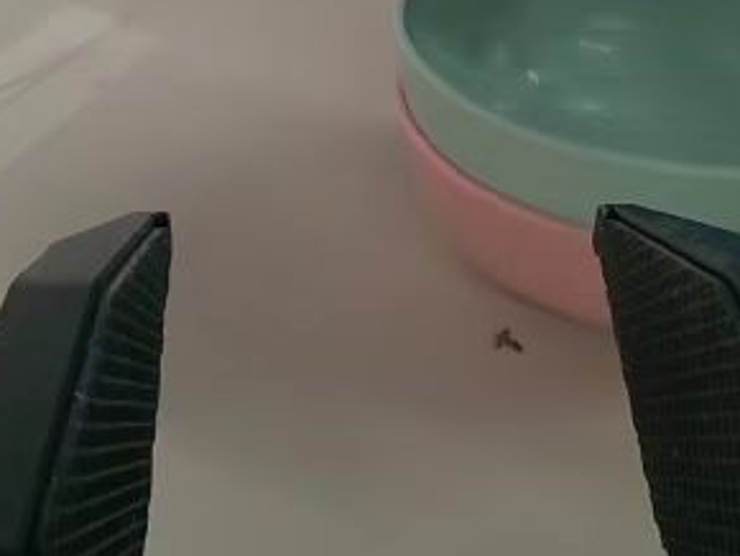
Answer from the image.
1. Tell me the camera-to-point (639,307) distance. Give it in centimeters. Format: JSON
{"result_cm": 9.6}
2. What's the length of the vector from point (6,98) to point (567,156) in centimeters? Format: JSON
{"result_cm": 24.7}
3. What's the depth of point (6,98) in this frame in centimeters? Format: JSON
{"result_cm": 37.6}
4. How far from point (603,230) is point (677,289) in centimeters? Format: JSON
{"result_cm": 2.0}
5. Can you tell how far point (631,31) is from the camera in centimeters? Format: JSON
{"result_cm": 30.5}
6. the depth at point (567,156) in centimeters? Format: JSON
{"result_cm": 21.2}
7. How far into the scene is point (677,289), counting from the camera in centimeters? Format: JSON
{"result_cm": 8.6}
